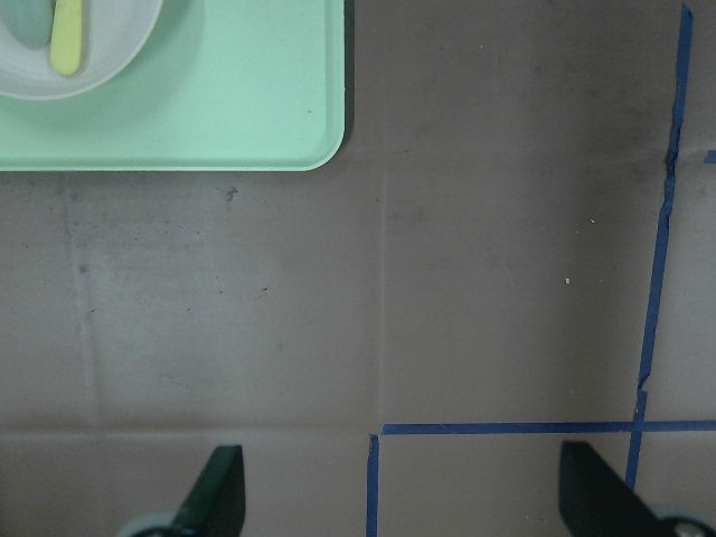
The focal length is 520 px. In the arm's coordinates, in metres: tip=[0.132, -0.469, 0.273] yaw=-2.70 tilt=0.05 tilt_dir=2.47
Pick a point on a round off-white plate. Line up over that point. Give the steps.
Round off-white plate: pixel (118, 25)
Spot straight below the gripper: (370, 292)
Offset right in the image ≈ -0.180 m
Offset up in the image ≈ 0.206 m
Image right, in the arm's axes = (cos(yaw), sin(yaw)) = (cos(-2.70), sin(-2.70)) = (-0.904, -0.427)
Image up, in the arm's axes = (-sin(yaw), cos(yaw)) = (0.427, -0.904)
Move = offset right * image right + offset up * image up = -0.180 * (-0.904, -0.427) + 0.206 * (0.427, -0.904) = (0.251, -0.109) m
New position = tip + move = (0.132, -0.469) + (0.251, -0.109) = (0.383, -0.578) m
Distance to move = sqrt(0.251^2 + (-0.109)^2) = 0.274 m
Lined up to begin with (within 0.02 m)? 0.274 >= 0.02, so no
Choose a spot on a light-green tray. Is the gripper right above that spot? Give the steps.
Light-green tray: pixel (232, 86)
Spot straight below the gripper: (370, 292)
Offset right in the image ≈ -0.101 m
Offset up in the image ≈ 0.162 m
Image right, in the arm's axes = (cos(yaw), sin(yaw)) = (cos(-2.70), sin(-2.70)) = (-0.904, -0.427)
Image up, in the arm's axes = (-sin(yaw), cos(yaw)) = (0.427, -0.904)
Move = offset right * image right + offset up * image up = -0.101 * (-0.904, -0.427) + 0.162 * (0.427, -0.904) = (0.160, -0.103) m
New position = tip + move = (0.132, -0.469) + (0.160, -0.103) = (0.292, -0.572) m
Distance to move = sqrt(0.160^2 + (-0.103)^2) = 0.190 m
Lined up (within 0.02 m)? 0.190 >= 0.02, so no
